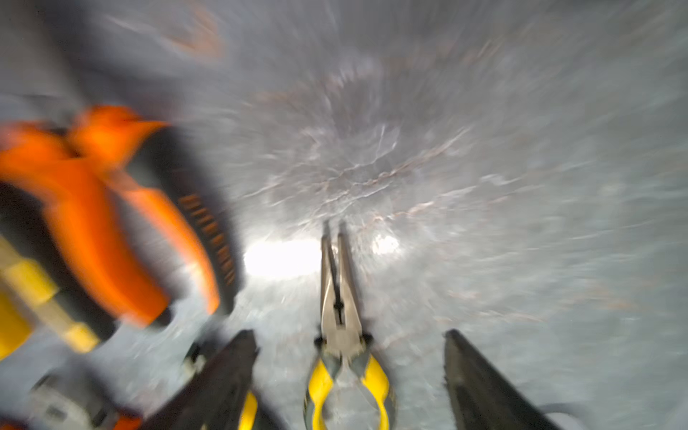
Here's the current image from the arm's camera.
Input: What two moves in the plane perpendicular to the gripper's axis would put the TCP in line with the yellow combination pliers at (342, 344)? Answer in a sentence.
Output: The gripper should go 0.3cm left and 4.2cm down.
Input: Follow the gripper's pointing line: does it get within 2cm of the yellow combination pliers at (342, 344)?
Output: no
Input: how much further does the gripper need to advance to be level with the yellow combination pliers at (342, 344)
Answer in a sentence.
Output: That'd be 3.1cm.
